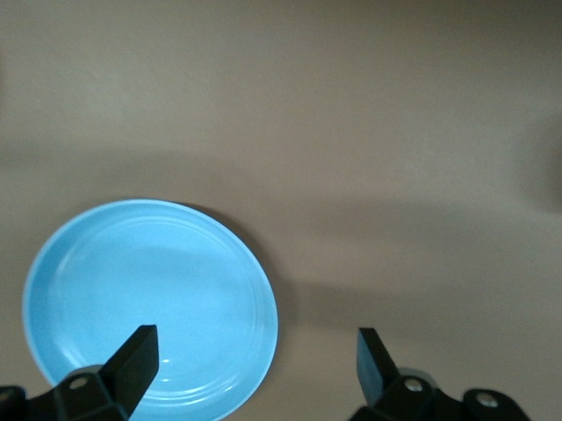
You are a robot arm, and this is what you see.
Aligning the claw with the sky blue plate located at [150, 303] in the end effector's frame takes 9.8cm left and 2.9cm down.
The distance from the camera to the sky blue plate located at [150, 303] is 28.1cm.
